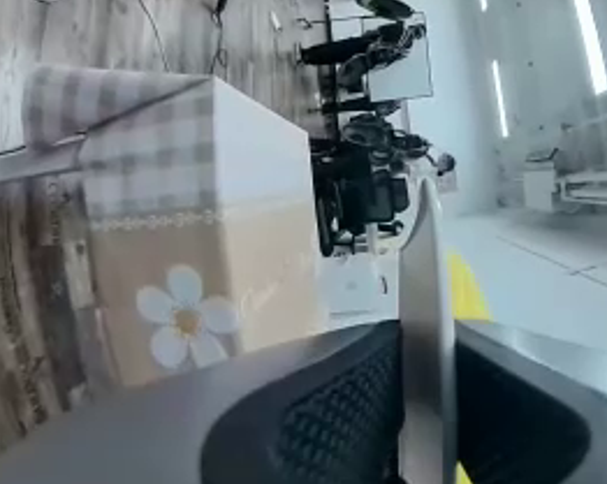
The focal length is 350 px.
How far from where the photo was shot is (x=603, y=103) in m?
2.571

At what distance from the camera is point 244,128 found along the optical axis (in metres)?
0.619

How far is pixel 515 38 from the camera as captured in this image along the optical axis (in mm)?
4029

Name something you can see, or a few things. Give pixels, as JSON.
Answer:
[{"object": "plate", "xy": [422, 332]}]

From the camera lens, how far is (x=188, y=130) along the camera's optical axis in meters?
0.538

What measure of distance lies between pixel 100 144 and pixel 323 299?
0.728 metres

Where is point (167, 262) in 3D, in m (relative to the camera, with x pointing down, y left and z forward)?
(0.037, 0.213, 0.575)

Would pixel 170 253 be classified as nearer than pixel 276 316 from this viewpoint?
Yes

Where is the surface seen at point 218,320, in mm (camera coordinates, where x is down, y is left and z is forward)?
(121, 130, 567)

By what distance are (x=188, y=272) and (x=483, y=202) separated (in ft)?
17.536

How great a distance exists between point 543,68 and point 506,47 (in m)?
1.038

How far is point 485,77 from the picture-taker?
4568mm

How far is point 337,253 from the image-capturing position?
2.953m

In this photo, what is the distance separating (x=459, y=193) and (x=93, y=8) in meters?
5.116

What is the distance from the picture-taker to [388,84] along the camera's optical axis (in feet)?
13.792

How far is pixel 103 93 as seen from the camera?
0.541 metres

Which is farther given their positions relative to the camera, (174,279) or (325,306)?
(325,306)

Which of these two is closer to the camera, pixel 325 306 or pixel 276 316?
pixel 276 316
